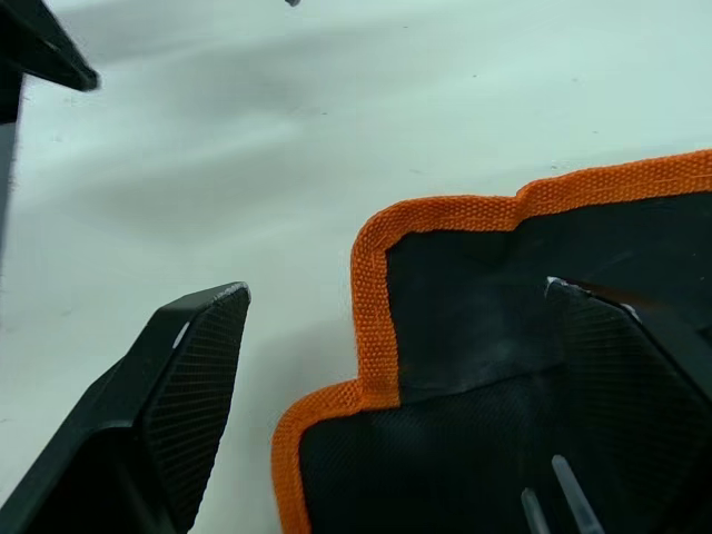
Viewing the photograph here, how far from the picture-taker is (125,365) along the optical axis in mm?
63

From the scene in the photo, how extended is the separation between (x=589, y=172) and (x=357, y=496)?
106 mm

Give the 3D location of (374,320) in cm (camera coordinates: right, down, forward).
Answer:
(0.5, 1.5, 11.4)

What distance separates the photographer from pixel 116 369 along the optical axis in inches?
2.45

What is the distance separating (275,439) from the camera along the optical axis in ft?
0.352

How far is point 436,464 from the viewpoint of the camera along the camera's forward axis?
101 millimetres

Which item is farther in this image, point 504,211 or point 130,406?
point 504,211

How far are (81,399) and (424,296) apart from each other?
80 millimetres

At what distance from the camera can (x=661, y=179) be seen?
0.125 meters

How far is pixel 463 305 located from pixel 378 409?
0.112 feet

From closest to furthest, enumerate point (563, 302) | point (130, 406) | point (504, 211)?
point (130, 406) < point (563, 302) < point (504, 211)

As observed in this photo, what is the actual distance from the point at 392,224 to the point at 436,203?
1.4cm

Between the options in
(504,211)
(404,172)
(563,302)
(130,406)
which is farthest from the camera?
(404,172)

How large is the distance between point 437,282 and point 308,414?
0.048 meters

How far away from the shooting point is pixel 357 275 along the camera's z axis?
0.398 ft

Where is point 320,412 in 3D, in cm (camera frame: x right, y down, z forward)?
(-0.8, 3.6, 10.9)

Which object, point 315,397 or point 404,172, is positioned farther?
point 404,172

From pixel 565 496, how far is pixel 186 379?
0.082 m

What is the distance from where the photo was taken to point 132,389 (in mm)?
59

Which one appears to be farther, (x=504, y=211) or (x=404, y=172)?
(x=404, y=172)

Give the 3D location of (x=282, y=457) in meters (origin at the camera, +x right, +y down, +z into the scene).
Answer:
(-0.017, 0.046, 0.104)

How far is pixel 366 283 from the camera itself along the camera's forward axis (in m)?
0.120

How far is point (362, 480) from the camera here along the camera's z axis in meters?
0.101
